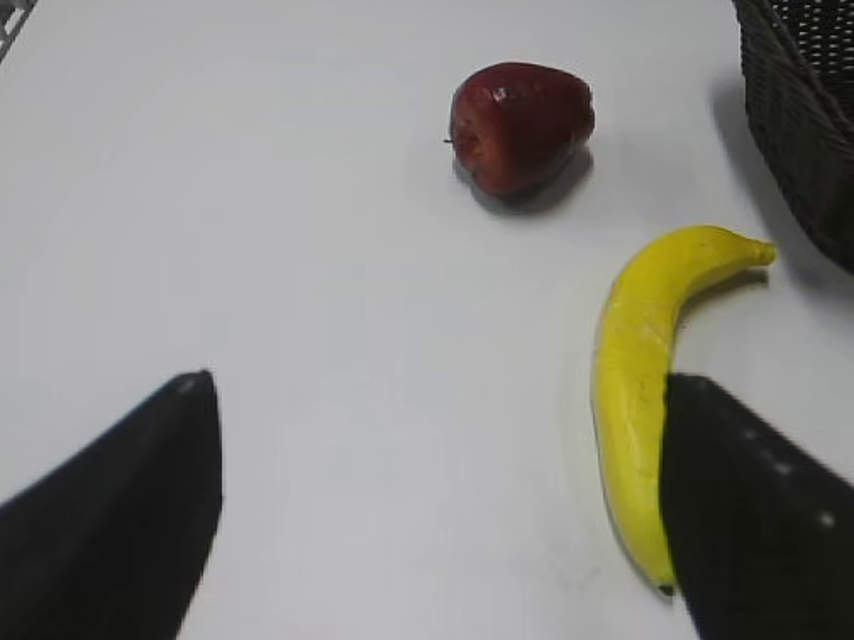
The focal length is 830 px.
- From what you can see, is the dark red apple-like fruit near <519, 114> narrow enough to fit between fingers opened to 1.5 inches?
- no
- In the wrist camera image, does the dark red apple-like fruit near <519, 114> need to be moved right or left to be at the basket near <851, 21>?
- right
- Moving the dark red apple-like fruit near <519, 114> toward the banana: is that a move to the left or to the right in this view?
- right
